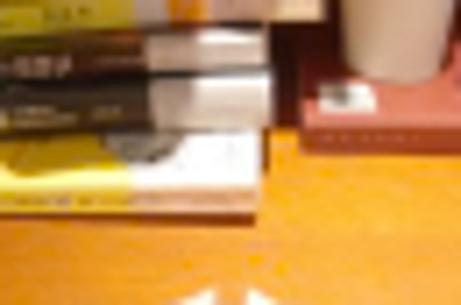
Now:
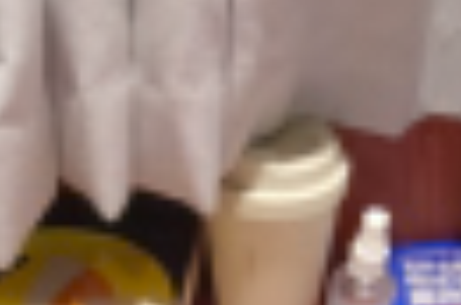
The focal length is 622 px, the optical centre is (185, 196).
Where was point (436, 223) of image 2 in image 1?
out of view
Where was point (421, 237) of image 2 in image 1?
out of view
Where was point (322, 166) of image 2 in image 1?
out of view
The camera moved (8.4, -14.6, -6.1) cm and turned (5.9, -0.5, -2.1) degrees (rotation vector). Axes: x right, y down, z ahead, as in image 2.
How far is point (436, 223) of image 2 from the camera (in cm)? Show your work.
Same point in image 1: out of view, so can't triangulate
Depth by eye ~ 48.8 cm
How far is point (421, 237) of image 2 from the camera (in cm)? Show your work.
Same point in image 1: out of view, so can't triangulate
Depth by eye ~ 49.7 cm
